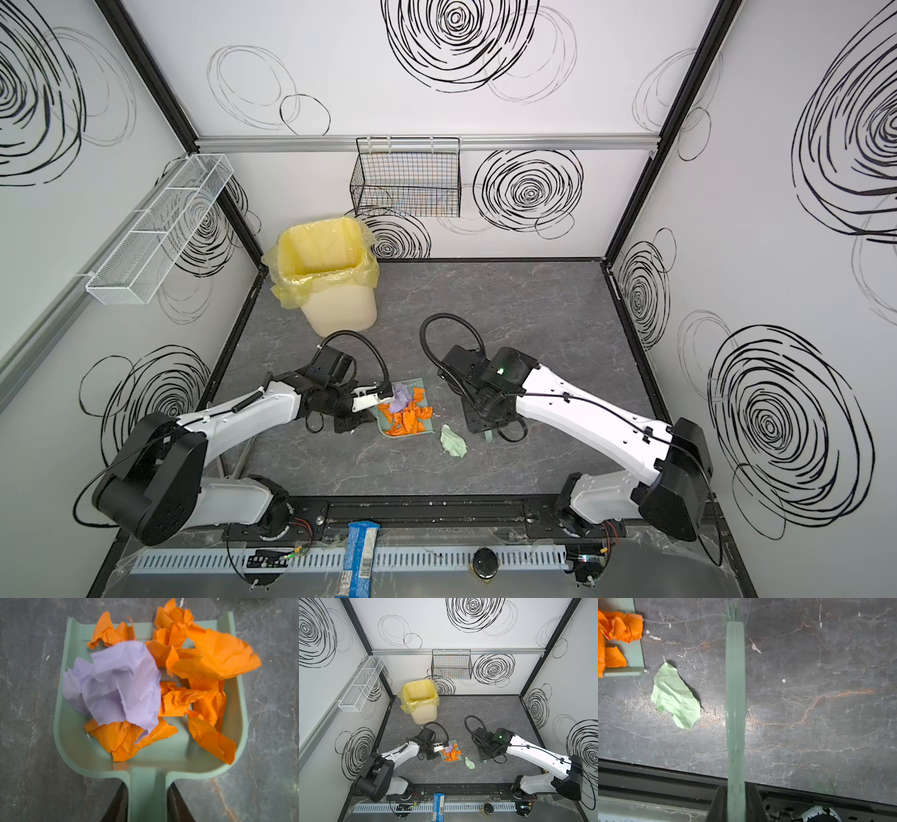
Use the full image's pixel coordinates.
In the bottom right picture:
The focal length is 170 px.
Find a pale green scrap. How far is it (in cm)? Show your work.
Position in the image: (677, 698)
Opposite edges: (656, 673), (694, 723)
Size in pixels = √((694 − 656)² + (723 − 673)²) = 63 px
Actual size ≈ 7.9 cm
Depth = focal length × actual size / size in pixels = 170 × 7.9 / 63 = 21.3 cm
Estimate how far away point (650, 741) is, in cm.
24.2
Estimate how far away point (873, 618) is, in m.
0.210
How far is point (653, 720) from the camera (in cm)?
23.4
